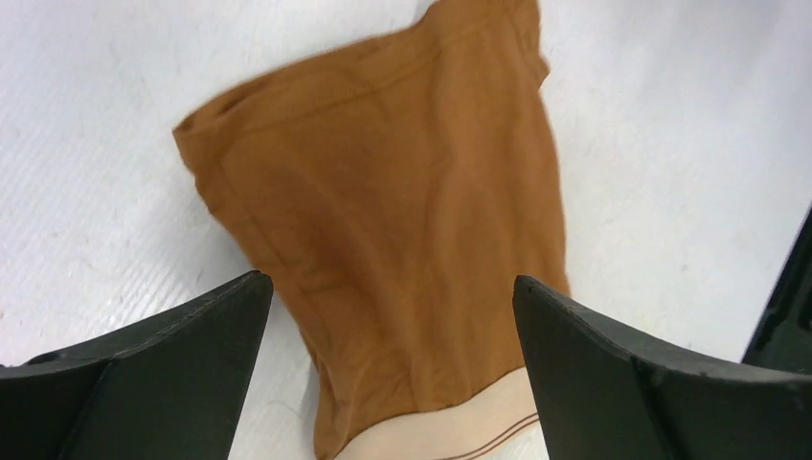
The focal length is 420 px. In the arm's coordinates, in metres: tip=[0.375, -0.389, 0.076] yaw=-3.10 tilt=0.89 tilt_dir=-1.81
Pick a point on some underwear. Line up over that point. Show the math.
Underwear: pixel (371, 160)
Where the gripper would land: (356, 265)
Gap right in the image ≈ 0.006 m
Gap up in the image ≈ 0.051 m
Image right, in the arm's axes = (cos(yaw), sin(yaw)) = (cos(-3.10), sin(-3.10)) = (-0.999, -0.042)
Image up, in the arm's axes = (-sin(yaw), cos(yaw)) = (0.042, -0.999)
Move = gap right × image right + gap up × image up = 0.006 × (-0.999, -0.042) + 0.051 × (0.042, -0.999) = (-0.004, -0.051) m
Target = tip + move = (0.375, -0.389) + (-0.004, -0.051) = (0.371, -0.440) m
Length of the move = √((-0.004)² + (-0.051)²) = 0.051 m
Lined up before the move (within 0.02 m)? 0.051 ≥ 0.02, so no
